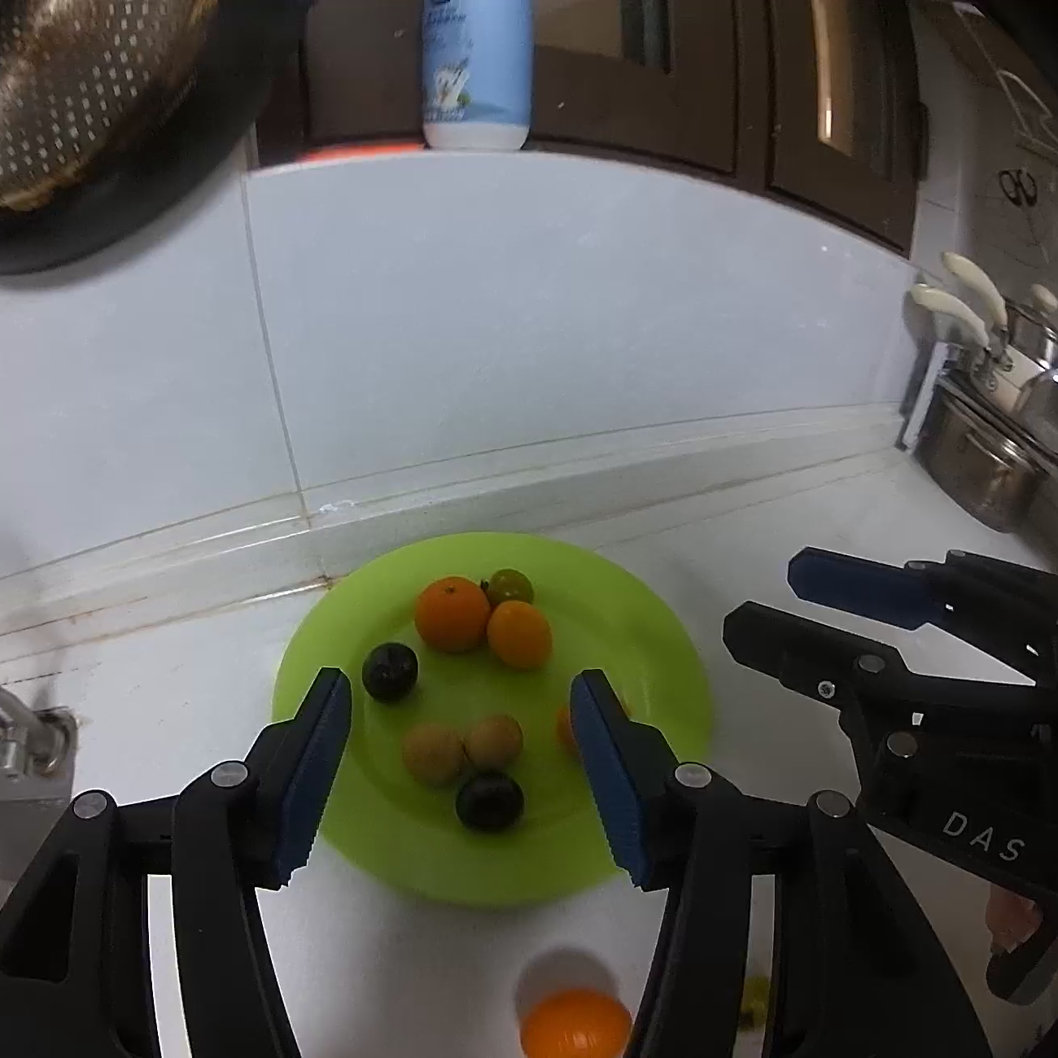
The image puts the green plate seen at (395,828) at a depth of 19.0 cm.
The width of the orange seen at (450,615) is 3.8 cm.
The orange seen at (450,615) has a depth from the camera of 25.5 cm.
